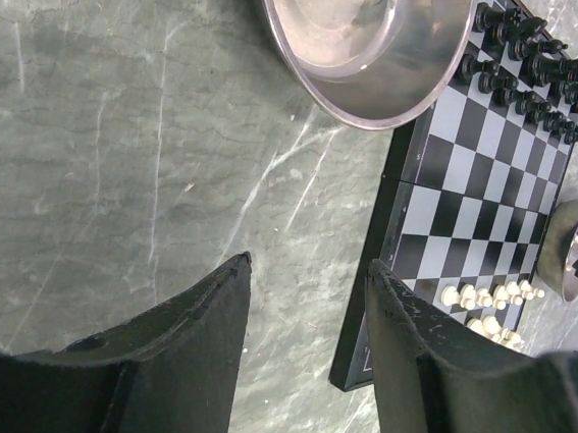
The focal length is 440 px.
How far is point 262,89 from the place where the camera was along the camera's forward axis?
0.204 meters

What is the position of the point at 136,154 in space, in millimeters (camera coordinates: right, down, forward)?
(-59, -24, 176)

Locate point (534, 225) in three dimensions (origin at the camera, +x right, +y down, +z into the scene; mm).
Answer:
(244, 9, 417)

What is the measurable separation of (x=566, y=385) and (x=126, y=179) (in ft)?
0.557

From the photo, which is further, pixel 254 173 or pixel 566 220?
pixel 566 220

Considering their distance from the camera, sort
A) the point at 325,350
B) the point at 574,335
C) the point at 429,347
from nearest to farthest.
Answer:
the point at 429,347 < the point at 325,350 < the point at 574,335

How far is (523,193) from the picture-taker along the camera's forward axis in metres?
0.379

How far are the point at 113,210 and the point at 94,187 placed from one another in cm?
1.2

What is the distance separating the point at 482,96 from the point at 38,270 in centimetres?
27.9

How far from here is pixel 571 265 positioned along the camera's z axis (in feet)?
1.748

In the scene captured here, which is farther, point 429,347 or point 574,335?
point 574,335

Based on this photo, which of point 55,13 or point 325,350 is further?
point 325,350

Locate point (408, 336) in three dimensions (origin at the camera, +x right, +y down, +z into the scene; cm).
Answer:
(2.2, 2.2, 8.0)

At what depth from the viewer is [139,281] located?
0.629 ft

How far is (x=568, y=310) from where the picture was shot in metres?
0.647

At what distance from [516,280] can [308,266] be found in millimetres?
277

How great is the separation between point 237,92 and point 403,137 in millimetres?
115

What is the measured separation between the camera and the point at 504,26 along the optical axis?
0.273 meters

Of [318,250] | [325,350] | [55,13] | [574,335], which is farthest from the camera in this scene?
[574,335]

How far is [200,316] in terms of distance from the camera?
0.307 feet

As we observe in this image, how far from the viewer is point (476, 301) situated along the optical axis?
367 mm

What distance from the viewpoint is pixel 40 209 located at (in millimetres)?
161

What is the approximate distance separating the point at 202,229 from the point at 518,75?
0.267 m
